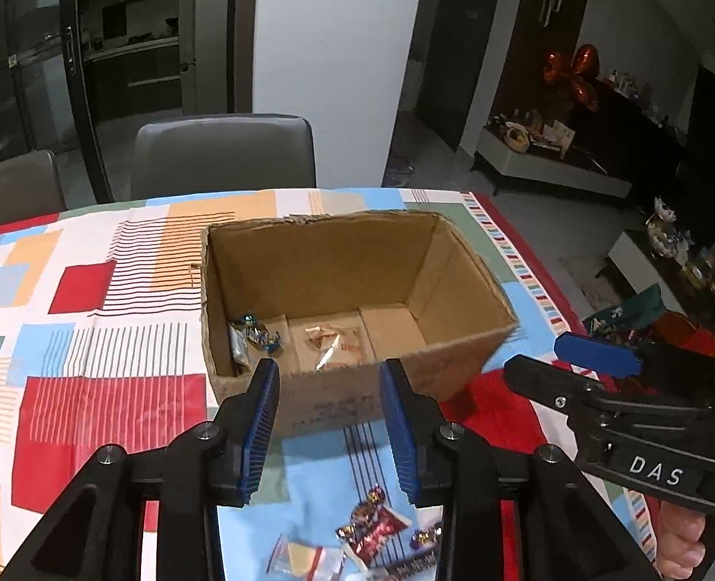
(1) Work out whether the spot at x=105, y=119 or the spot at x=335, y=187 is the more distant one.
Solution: spot at x=105, y=119
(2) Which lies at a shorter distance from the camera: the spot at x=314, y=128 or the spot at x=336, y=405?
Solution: spot at x=336, y=405
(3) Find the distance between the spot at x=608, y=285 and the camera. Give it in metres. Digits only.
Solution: 1.83
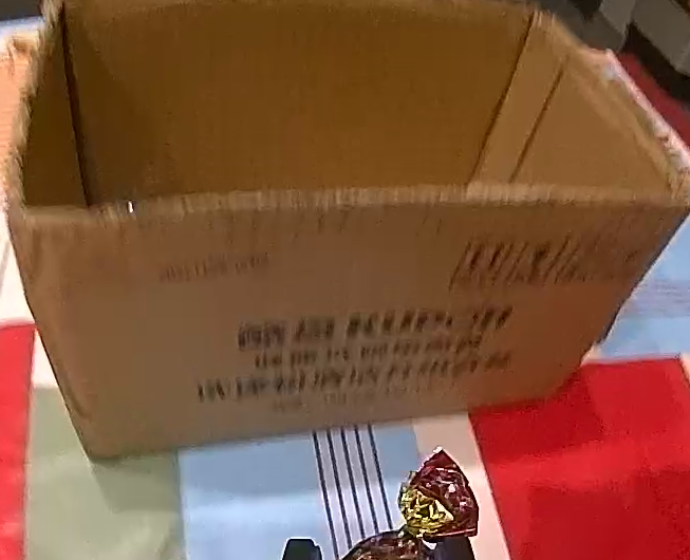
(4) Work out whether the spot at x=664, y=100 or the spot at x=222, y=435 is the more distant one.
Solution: spot at x=664, y=100
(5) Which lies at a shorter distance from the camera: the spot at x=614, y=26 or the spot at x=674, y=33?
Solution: spot at x=674, y=33
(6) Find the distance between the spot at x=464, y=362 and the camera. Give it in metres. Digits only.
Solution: 0.27
